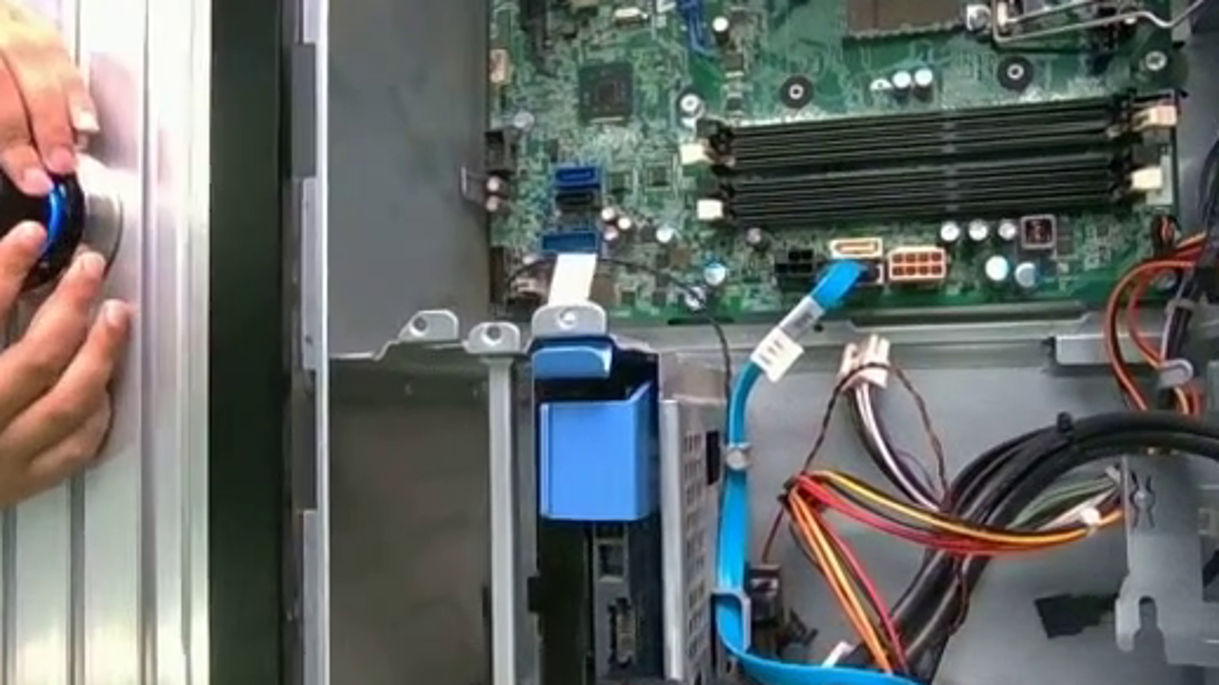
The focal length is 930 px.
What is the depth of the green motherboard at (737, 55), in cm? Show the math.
Physical size ≈ 24.8 cm
Edges: (490, 55), (1177, 55)
Size in the image = 1177 − 490 = 687 px
Depth = focal length × physical size ÷ size in the image = 930 × 24.8 ÷ 687 = 33.6 cm
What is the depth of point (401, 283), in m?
0.303
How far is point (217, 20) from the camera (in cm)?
21.8
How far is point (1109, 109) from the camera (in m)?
0.310
